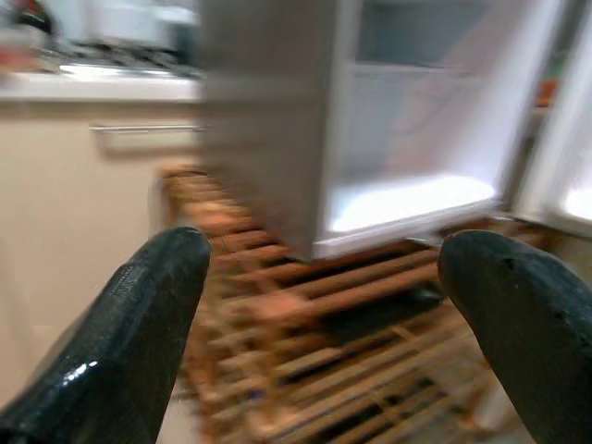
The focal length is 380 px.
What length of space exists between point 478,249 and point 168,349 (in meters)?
0.070

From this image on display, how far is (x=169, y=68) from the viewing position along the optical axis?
2.635 ft

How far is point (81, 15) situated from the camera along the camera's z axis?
0.878 metres

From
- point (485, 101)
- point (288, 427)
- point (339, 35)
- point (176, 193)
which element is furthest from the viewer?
point (176, 193)

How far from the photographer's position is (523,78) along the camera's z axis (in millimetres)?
529

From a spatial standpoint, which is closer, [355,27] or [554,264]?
[554,264]

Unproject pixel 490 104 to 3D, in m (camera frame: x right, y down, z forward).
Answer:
(0.310, -0.180, 0.588)

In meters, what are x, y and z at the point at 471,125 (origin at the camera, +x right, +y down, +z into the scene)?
(0.297, -0.157, 0.626)

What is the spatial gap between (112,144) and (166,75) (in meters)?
0.177

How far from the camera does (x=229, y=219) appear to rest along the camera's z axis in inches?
22.32

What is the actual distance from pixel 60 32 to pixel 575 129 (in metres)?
1.066

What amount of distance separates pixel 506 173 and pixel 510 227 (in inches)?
3.86

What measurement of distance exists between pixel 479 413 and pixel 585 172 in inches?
23.83

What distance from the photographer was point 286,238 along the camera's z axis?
1.474ft

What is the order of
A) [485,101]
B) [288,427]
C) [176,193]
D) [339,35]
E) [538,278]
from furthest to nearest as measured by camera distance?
[176,193] > [485,101] > [288,427] > [339,35] > [538,278]

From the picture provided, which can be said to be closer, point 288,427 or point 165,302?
point 165,302

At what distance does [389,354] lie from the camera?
56.8 centimetres

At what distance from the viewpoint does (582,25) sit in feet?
1.609

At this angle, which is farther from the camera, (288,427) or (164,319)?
(288,427)

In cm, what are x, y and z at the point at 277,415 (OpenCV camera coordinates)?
(-2.2, 24.9, 46.8)

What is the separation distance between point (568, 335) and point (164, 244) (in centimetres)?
7.9

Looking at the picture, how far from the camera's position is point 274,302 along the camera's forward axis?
0.407 metres

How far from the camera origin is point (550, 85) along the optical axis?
515 millimetres
